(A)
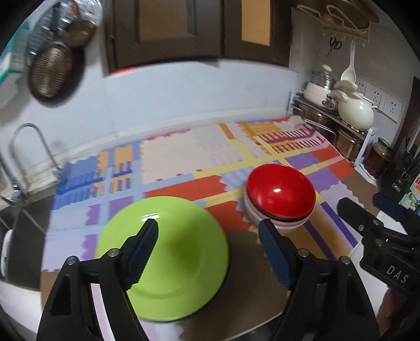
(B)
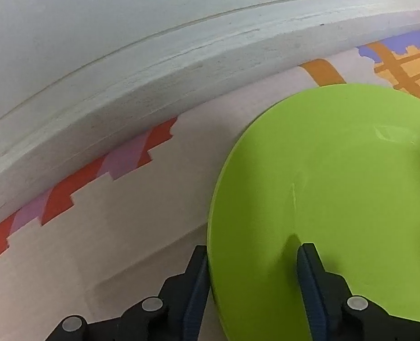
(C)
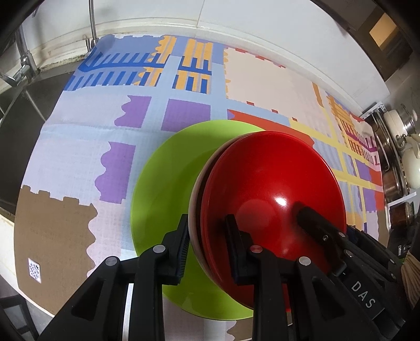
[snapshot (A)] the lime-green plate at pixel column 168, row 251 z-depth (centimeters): 24.4
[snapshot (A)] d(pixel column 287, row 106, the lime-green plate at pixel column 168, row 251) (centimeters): 76.4
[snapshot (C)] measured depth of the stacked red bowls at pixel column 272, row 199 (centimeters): 14.2
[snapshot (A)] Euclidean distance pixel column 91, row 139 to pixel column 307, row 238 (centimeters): 66.6
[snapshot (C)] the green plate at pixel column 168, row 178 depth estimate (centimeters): 14.9
